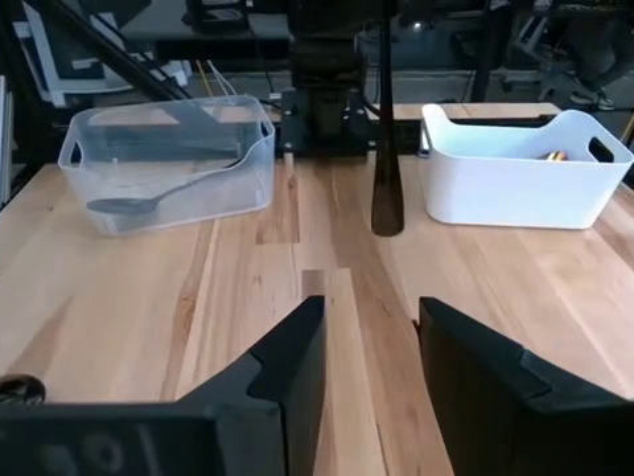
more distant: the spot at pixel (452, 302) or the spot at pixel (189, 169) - the spot at pixel (189, 169)
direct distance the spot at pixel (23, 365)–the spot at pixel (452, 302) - 0.329 m
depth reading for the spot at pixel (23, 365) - 0.312 m
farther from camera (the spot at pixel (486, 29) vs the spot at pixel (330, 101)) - the spot at pixel (486, 29)
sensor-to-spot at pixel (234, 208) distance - 0.457 m
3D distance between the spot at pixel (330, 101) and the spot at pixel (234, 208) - 0.188 m
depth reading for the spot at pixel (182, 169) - 0.522 m
